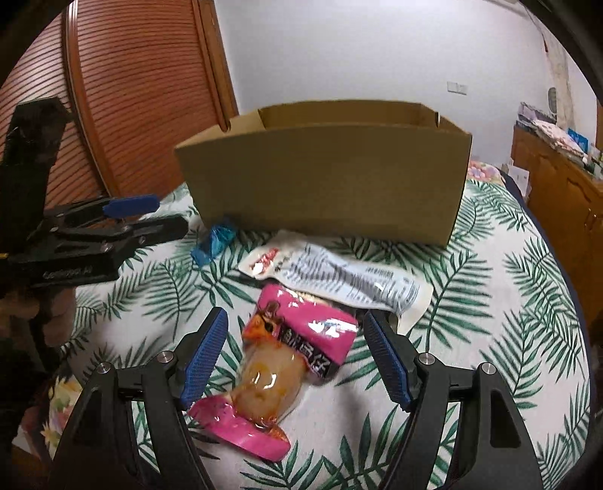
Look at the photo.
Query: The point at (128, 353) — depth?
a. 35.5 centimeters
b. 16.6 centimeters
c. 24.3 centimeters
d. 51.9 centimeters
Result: b
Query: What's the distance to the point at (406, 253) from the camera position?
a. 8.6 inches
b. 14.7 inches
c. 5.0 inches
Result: a
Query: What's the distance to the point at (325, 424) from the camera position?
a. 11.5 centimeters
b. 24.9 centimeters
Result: a
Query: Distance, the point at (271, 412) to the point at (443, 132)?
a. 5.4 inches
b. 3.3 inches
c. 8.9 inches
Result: c
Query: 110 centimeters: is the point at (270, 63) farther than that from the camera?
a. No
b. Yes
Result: b
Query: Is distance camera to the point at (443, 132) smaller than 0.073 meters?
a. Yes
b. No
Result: b
